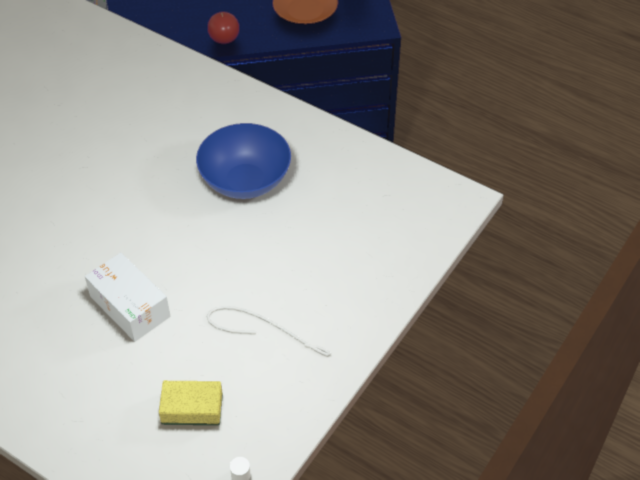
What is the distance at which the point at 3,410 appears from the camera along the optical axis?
162.8cm

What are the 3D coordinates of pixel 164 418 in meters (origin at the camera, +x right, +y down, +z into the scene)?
(-0.236, 0.271, 1.596)

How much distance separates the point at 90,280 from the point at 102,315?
0.07m

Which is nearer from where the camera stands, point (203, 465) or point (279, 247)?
point (203, 465)

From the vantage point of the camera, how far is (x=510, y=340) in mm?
2707

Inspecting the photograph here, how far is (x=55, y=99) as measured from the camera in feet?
6.77

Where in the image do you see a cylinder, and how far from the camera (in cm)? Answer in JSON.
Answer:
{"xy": [240, 469], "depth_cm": 153.4}

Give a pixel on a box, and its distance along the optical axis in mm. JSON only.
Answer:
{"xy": [128, 296], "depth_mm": 1693}

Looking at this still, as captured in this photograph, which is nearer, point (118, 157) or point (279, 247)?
point (279, 247)

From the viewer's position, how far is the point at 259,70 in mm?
2623

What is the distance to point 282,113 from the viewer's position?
80.24 inches

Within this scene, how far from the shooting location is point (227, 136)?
1941mm

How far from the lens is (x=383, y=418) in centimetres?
256.5

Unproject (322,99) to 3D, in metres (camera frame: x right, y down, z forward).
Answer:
(0.007, -0.365, 2.734)

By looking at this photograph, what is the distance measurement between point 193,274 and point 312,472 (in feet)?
2.83

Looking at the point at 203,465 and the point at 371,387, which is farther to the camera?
the point at 371,387

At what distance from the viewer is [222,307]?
174.4cm

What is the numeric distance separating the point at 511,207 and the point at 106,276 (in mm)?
1562

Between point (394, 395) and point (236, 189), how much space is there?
90.9 centimetres
